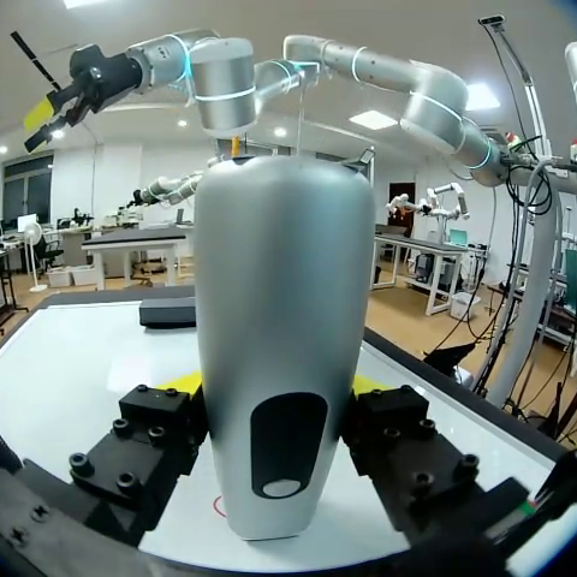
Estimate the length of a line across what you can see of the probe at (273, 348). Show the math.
Physical size ≈ 5.1 cm
Edge pixels: (198, 348), (360, 348)
Size in the image = 360 - 198 = 162 px
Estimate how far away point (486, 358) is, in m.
0.517
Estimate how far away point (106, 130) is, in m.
3.119
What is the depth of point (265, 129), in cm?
402.7
